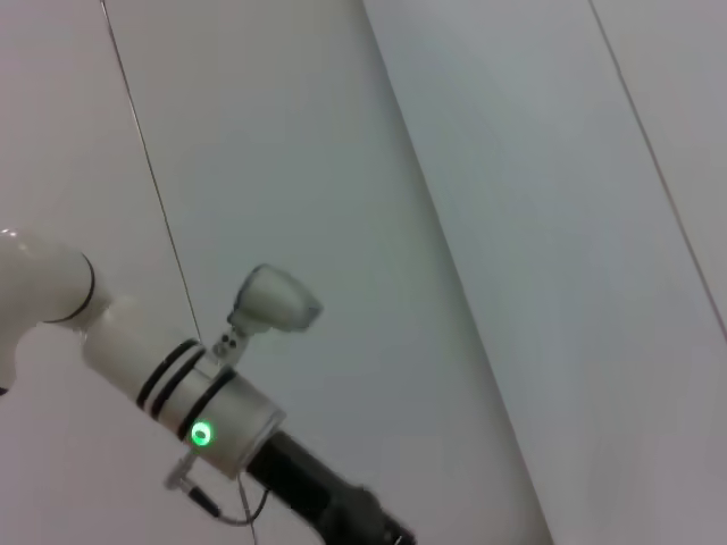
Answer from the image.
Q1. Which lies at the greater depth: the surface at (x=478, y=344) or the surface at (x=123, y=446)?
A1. The surface at (x=478, y=344)

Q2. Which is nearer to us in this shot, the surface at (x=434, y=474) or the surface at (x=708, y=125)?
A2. The surface at (x=708, y=125)

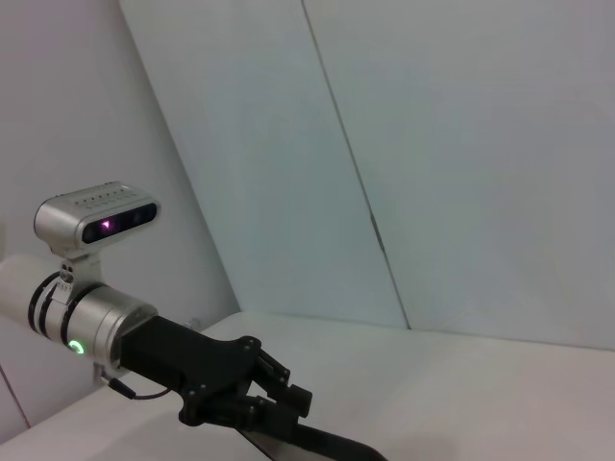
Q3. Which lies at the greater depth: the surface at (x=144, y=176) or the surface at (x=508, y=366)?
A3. The surface at (x=144, y=176)

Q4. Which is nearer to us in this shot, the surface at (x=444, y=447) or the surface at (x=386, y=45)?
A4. The surface at (x=444, y=447)

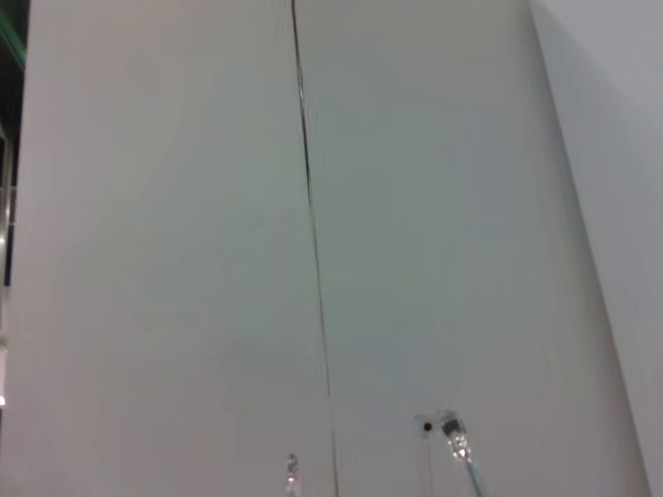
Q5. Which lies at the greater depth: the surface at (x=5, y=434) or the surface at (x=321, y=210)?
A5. The surface at (x=321, y=210)

